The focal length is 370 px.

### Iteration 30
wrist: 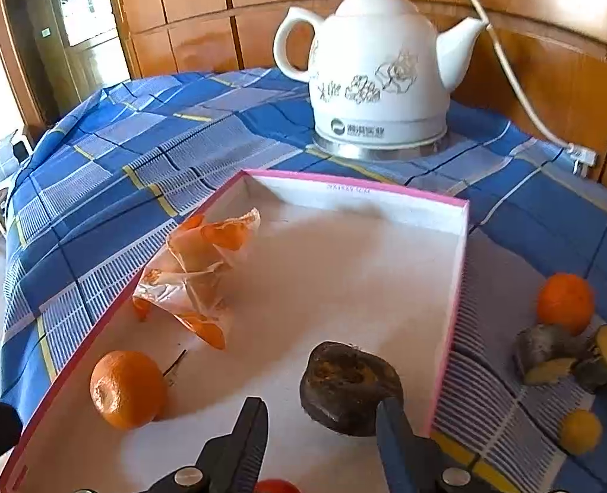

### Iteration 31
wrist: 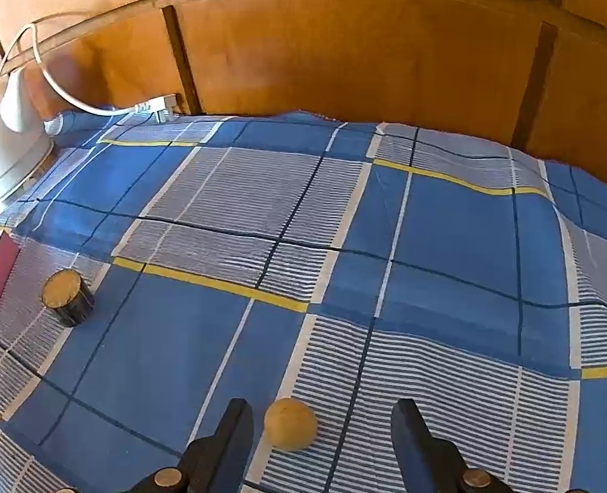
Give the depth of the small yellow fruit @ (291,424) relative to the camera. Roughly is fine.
About 6 inches.
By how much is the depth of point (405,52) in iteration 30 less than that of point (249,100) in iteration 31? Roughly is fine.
5 inches.
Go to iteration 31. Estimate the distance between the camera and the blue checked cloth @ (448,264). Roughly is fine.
About 9 inches.
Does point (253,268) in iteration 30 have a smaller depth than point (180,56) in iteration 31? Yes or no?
Yes.
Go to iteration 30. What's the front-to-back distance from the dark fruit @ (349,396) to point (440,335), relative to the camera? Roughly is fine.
About 2 inches.
